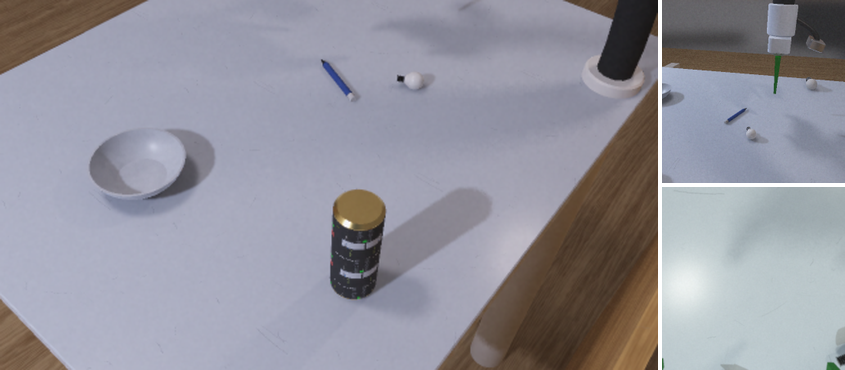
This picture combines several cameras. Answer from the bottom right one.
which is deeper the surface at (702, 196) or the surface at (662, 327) The surface at (662, 327)
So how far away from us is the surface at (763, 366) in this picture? About 0.266 m
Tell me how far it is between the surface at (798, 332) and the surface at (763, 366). About 0.058 m
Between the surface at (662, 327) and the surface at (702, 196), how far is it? About 0.145 m
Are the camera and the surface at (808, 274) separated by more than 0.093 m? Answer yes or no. Yes
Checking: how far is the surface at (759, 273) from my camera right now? About 0.232 m
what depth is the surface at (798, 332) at About 0.252 m
